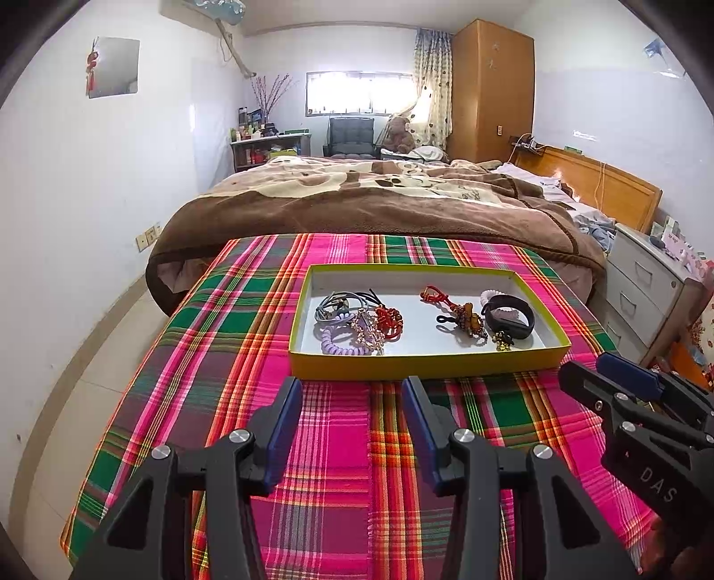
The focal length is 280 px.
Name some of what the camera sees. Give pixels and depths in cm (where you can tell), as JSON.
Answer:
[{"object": "purple coil", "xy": [342, 346], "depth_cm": 26.4}, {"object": "black band", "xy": [513, 315]}, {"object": "brown blanket", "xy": [379, 201], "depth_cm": 85.1}, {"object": "plaid cloth", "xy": [330, 446], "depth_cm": 18.4}, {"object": "yellow-rimmed tray", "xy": [429, 359], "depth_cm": 21.5}]

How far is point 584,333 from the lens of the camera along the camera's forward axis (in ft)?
0.91

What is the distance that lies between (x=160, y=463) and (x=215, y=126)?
2678 mm

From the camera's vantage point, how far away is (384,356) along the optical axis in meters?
0.21

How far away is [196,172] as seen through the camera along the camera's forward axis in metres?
1.68

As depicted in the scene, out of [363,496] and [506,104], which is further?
[506,104]

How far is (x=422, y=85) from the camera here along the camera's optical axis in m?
2.06

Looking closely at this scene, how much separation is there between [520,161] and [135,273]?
2956 mm

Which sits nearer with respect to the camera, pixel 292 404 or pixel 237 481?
pixel 237 481

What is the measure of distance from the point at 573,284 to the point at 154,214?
219.5cm

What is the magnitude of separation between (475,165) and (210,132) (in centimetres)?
211.3

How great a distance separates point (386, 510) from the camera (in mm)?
145

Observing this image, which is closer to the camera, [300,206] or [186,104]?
[300,206]

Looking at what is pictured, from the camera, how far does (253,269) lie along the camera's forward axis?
15.28 inches

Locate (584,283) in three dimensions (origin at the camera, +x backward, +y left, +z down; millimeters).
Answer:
(-771, -880, -112)

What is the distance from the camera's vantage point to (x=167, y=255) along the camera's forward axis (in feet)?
2.38

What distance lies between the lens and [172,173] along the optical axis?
1.41m

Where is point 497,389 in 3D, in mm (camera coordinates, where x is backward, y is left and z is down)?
(-223, -133, 72)
